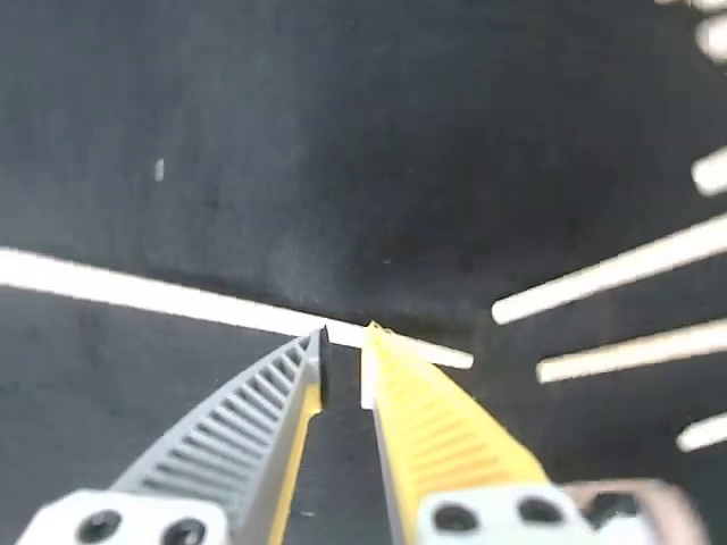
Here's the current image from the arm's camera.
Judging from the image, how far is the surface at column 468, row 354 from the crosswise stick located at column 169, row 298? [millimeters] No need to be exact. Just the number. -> 86
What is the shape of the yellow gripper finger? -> It is tapered, narrowing to a point at its tip.
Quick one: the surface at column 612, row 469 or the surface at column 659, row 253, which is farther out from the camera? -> surface at column 612, row 469
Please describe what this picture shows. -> A gripper with one grey finger and one yellow finger is positioned at a pale stick lying on a dark surface, with several other pale sticks on the right.
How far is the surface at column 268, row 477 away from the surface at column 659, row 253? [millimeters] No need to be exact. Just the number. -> 115
